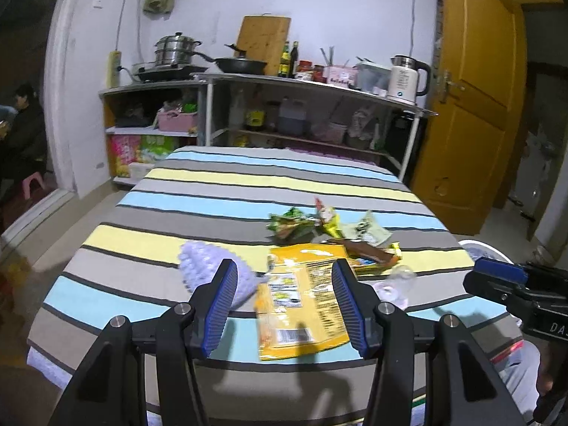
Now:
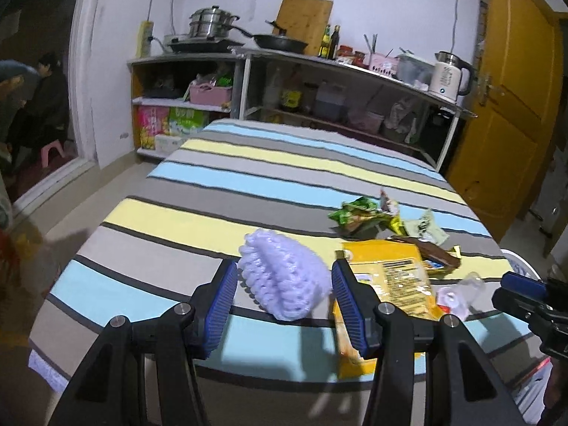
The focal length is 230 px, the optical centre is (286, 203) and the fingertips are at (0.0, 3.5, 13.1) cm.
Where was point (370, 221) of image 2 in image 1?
[301, 228]
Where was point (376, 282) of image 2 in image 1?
[299, 281]
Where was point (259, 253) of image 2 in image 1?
[191, 259]
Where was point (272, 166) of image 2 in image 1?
[223, 187]
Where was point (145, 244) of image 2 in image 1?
[115, 260]
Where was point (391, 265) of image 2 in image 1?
[314, 264]
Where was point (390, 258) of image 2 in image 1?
[316, 259]
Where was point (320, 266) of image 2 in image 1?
[245, 270]
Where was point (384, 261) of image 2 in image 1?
[308, 261]
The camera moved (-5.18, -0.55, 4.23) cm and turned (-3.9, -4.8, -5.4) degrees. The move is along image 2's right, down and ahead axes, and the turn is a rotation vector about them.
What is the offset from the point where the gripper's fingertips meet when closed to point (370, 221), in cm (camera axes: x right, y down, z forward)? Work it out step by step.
Match in image 1: (301, 228)
Lens distortion: too large to triangulate
Depth by eye: about 23.0 cm
Right of the camera: about 8.9 cm
Down from the camera: about 1.8 cm
Offset = (right, down, depth) - fingertips = (8.9, 1.8, 23.0) - (0.0, 3.5, 13.1) = (8.9, -1.7, 9.9) cm
Between the fingers? no
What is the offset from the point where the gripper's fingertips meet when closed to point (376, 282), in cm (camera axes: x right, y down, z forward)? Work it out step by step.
Match in image 1: (299, 281)
Lens distortion: too large to triangulate
Depth by eye: about 17.8 cm
Right of the camera: about 7.7 cm
Down from the camera: about 6.7 cm
Offset = (right, down, depth) - fingertips = (7.7, 6.7, 17.8) - (0.0, 3.5, 13.1) = (7.7, 3.2, 4.7) cm
Between the fingers? no
